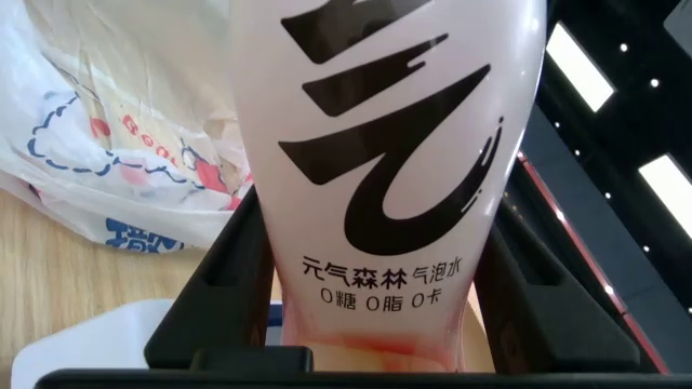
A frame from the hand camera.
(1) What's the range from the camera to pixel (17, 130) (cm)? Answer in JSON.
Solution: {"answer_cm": 14.8}
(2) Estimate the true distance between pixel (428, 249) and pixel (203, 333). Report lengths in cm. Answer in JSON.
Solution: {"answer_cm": 4.8}
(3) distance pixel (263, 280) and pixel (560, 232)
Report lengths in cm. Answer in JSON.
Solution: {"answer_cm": 228.7}
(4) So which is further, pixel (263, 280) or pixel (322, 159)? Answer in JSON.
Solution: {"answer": "pixel (263, 280)"}
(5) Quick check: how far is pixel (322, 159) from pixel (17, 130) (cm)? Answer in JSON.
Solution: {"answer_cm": 15.8}
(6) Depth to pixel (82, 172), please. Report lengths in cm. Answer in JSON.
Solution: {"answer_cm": 15.8}
